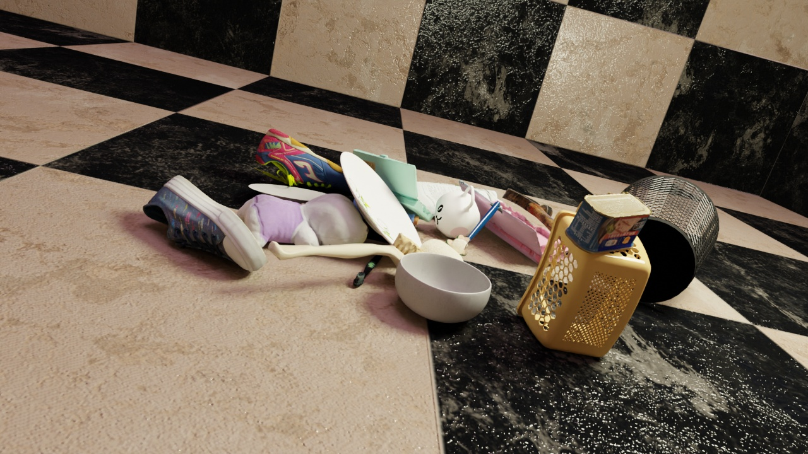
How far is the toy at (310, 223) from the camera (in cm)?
93.8
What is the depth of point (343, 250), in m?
0.788
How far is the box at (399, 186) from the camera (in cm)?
116.7
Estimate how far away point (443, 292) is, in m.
0.785
